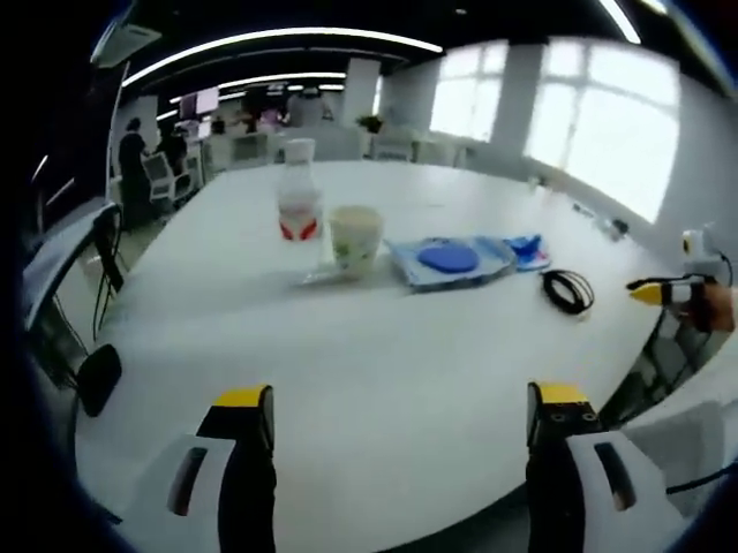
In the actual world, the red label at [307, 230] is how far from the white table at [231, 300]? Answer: 13.6 cm
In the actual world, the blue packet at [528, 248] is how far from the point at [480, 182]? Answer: 69.2 cm
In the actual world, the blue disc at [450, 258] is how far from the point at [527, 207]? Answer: 66.4 cm
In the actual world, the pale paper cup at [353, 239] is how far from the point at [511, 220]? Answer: 54.4 cm
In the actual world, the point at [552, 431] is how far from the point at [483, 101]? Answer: 388.8 cm
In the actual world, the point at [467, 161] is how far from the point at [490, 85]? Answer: 131.0 cm
